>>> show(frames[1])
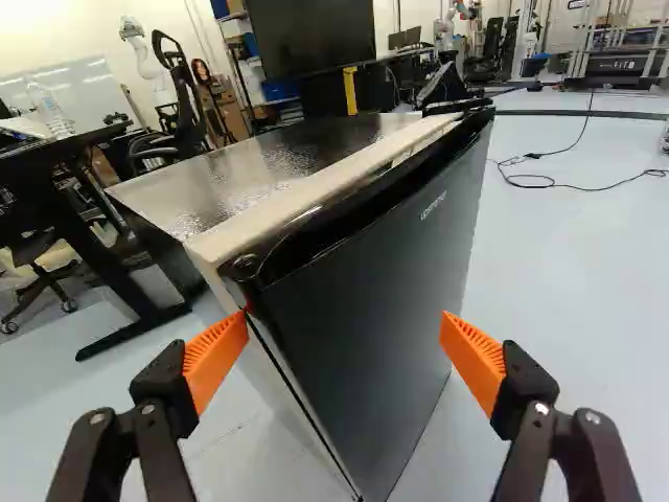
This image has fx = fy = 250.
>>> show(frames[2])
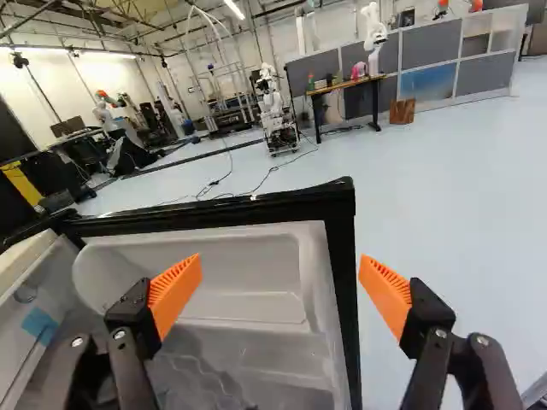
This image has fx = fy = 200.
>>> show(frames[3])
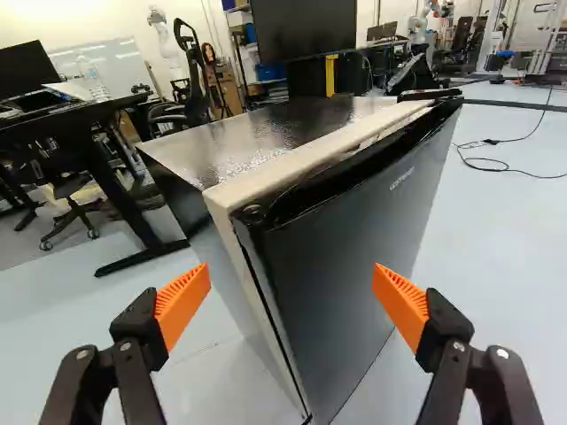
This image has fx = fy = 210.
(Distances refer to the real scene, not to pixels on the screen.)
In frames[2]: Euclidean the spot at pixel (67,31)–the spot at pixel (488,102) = 9.31 m.
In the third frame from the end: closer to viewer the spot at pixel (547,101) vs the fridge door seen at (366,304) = The fridge door seen at (366,304).
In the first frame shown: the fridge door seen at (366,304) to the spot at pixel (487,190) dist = 2.01 m.
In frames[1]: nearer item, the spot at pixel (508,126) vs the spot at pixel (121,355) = The spot at pixel (121,355).
